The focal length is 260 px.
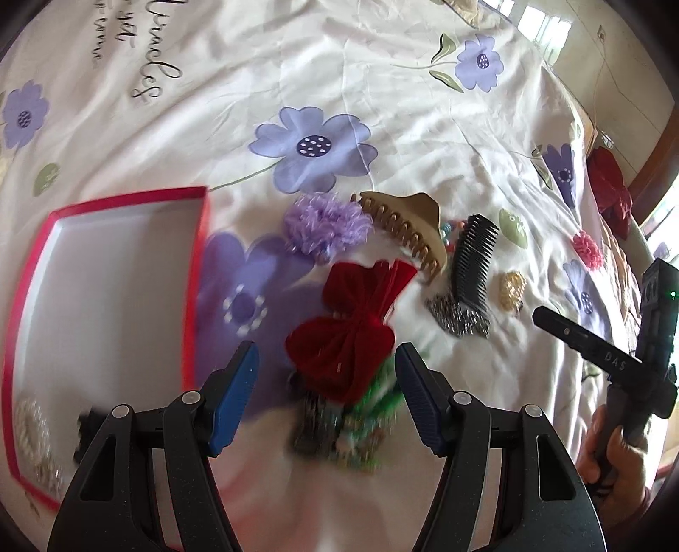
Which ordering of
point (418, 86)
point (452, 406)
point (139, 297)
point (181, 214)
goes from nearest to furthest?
1. point (452, 406)
2. point (139, 297)
3. point (181, 214)
4. point (418, 86)

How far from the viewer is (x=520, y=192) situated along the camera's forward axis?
37.6cm

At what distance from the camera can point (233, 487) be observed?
122 mm

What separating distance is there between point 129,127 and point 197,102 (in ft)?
0.328

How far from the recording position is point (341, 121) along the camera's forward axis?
31.8 centimetres

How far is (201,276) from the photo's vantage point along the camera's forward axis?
0.192 m

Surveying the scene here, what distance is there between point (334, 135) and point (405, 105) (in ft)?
0.588

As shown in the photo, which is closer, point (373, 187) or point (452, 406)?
point (452, 406)

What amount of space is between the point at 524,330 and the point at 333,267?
0.216m

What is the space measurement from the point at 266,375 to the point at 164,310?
0.304 ft

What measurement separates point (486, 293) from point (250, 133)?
33.2 cm

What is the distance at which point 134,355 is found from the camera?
0.149 metres

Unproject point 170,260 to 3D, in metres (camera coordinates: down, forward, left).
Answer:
(-0.017, 0.194, 0.134)

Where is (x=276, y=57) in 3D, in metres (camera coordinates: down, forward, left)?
(-0.328, 0.278, 0.075)

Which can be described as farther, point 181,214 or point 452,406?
point 181,214

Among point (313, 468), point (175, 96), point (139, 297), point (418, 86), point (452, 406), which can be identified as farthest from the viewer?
point (418, 86)

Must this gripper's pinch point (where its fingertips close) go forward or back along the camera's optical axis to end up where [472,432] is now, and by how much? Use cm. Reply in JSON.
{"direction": "back", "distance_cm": 7.4}

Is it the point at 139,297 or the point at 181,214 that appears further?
the point at 181,214

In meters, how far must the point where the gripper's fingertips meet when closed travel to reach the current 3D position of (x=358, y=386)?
0.036

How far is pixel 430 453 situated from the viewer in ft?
0.467

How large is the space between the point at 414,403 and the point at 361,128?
0.346 metres

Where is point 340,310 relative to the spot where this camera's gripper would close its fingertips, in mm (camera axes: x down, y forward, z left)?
(-12, 63, -10)

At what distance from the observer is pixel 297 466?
0.475 feet

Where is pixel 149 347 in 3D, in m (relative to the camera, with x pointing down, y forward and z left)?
(0.049, 0.155, 0.131)

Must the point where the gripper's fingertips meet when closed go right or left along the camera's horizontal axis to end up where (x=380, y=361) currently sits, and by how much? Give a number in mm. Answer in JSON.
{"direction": "right", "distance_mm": 32}

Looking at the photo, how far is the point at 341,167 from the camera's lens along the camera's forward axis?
0.966 feet

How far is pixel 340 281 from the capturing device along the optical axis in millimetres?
208
